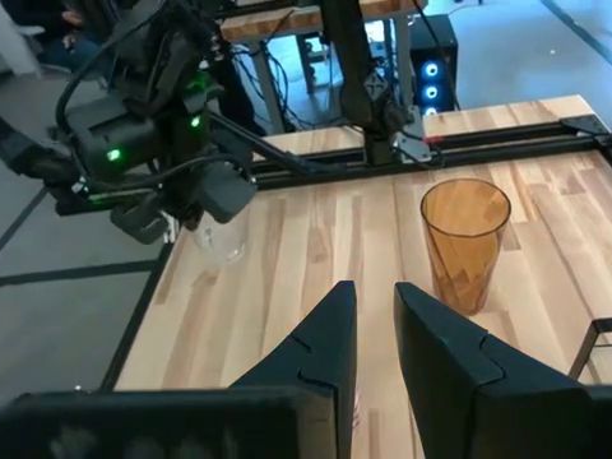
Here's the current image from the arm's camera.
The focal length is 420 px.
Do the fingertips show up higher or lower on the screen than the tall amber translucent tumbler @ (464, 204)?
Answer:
lower
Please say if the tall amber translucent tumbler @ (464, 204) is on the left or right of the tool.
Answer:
right
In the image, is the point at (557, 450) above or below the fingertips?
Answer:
below
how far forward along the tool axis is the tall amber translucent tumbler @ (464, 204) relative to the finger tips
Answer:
14 in
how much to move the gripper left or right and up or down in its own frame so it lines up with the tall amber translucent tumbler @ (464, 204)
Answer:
right by 5 in; down by 3 in
